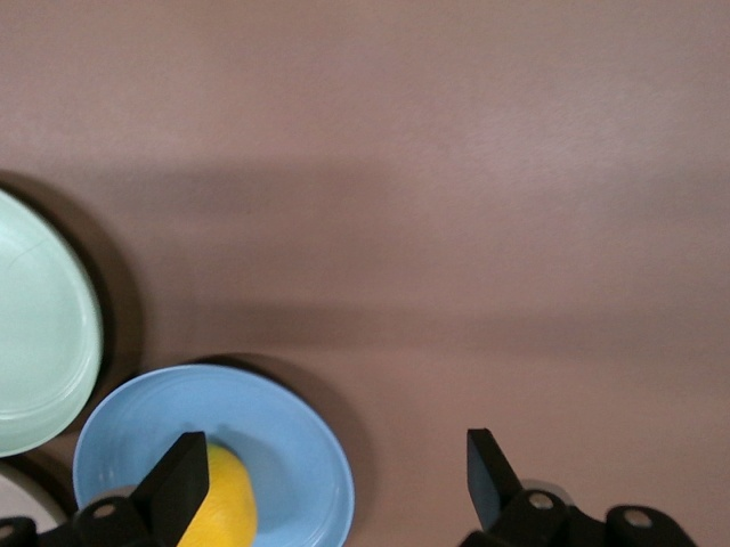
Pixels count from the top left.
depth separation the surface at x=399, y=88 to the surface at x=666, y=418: 1.8 inches
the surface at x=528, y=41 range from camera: 10.1 inches
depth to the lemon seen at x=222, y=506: 11.0 inches
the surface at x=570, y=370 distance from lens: 12.1 inches
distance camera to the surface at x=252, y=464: 12.8 inches
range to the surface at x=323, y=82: 10.5 inches
